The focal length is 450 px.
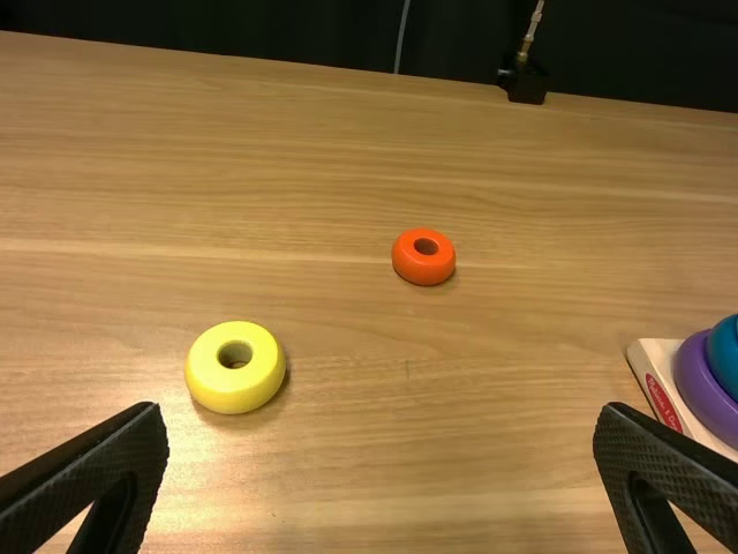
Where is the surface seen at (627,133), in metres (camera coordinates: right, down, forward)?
(0.307, -0.170, 0.540)

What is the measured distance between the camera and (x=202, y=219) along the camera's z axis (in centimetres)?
32.0

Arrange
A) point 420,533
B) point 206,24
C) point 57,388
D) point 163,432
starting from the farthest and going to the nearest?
point 206,24
point 57,388
point 420,533
point 163,432

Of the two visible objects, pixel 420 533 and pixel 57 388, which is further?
pixel 57 388

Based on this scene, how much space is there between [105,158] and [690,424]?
43.3cm

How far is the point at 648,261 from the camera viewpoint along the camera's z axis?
35.9 centimetres

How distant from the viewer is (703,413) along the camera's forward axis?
226 mm

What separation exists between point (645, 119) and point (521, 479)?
0.552 meters

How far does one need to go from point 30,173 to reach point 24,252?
91mm

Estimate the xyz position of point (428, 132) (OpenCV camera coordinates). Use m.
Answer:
(0.057, -0.147, 0.467)

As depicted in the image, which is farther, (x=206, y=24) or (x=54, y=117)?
(x=206, y=24)

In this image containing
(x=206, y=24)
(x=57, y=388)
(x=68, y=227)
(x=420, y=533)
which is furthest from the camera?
(x=206, y=24)

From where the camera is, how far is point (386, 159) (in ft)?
1.366

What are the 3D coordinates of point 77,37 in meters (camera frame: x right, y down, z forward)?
(-0.390, -0.313, 0.590)

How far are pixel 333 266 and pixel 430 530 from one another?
0.169 metres

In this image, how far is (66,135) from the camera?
37.4 centimetres

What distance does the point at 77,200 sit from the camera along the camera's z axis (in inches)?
12.50

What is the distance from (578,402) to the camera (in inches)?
9.96

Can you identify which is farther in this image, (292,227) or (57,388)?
(292,227)

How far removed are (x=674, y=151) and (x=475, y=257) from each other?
36.0 cm

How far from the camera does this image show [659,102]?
715mm

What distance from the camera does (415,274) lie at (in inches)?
11.59

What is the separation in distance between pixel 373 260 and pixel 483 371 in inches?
4.20
